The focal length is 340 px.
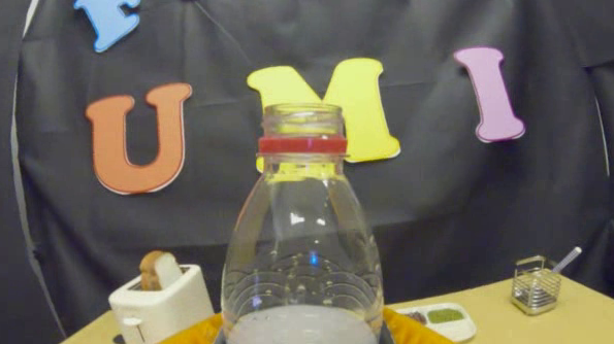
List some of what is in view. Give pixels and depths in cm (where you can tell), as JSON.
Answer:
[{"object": "white toaster", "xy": [161, 308], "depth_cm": 46.2}, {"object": "wire holder", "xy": [535, 286]}, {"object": "red ring", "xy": [301, 144]}, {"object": "clear plastic bottle", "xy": [301, 297]}, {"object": "small dish", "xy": [443, 317], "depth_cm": 56.3}]

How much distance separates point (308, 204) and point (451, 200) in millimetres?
778

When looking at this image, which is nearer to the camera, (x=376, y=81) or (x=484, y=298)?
(x=484, y=298)

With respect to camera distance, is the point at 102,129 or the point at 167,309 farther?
the point at 102,129

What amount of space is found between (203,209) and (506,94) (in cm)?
88.3

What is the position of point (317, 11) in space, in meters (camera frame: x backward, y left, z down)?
(-0.841, -0.031, -0.511)

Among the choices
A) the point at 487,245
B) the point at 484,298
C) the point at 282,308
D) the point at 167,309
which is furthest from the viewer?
the point at 487,245

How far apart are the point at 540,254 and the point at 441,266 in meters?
0.342

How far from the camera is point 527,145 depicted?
2.645 ft

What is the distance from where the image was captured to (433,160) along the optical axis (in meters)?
0.797

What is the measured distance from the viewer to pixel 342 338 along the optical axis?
3.76 inches

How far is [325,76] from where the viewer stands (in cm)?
82.7

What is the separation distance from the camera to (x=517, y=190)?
2.623ft

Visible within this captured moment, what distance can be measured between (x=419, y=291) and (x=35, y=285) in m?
1.086

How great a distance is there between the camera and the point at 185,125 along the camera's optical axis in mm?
806

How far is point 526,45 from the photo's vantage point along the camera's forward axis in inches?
32.29

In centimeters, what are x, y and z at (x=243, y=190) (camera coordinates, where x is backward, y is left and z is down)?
(-78.6, 15.1, 4.8)

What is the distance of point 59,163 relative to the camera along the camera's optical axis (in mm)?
772
